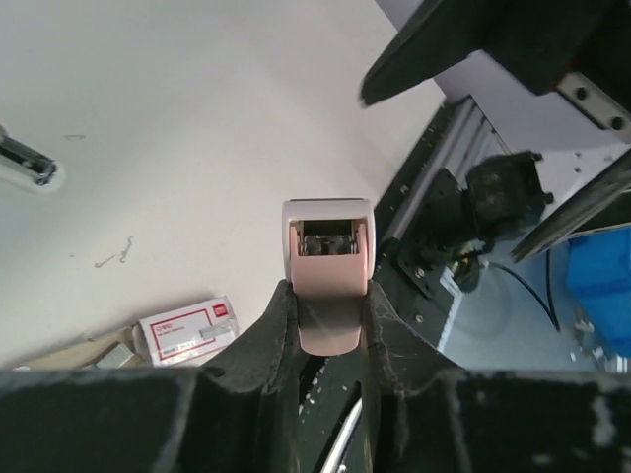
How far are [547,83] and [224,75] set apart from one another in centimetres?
32.4

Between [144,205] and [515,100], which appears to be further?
[515,100]

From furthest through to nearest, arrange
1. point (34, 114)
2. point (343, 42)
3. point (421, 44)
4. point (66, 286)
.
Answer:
point (343, 42) → point (34, 114) → point (66, 286) → point (421, 44)

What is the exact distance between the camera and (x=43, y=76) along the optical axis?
12.88 inches

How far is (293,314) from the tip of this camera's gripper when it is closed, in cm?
3.8

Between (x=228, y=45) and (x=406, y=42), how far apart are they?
33.2 cm

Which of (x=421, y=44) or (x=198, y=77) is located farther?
(x=198, y=77)

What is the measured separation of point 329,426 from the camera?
0.38 m

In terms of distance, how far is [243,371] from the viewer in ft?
0.24

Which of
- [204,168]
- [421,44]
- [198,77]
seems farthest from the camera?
[198,77]

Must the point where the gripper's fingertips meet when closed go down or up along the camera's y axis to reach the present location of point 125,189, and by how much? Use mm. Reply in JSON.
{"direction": "up", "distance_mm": 55}

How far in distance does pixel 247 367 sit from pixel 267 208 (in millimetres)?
338

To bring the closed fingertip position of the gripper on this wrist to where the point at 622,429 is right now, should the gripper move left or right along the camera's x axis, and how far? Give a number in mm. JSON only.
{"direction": "right", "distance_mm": 16}

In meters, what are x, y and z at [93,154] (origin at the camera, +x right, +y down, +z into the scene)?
(-0.168, -0.062, 0.331)

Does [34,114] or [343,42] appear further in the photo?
[343,42]

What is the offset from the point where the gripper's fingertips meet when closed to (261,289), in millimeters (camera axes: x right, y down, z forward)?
(-53, 28, 230)

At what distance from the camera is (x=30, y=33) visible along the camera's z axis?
1.087ft

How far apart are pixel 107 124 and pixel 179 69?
95mm

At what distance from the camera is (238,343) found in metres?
0.09

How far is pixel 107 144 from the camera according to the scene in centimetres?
34.0

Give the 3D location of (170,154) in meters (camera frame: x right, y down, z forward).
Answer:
(-0.122, -0.070, 0.367)

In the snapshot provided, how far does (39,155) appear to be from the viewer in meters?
0.29

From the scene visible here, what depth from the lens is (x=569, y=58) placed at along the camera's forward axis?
0.17m

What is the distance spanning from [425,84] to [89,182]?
51.7 cm

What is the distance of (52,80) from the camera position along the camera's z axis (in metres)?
0.33

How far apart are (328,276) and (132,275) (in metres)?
0.24

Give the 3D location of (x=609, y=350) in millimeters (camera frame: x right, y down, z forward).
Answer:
(544, 211, 747)
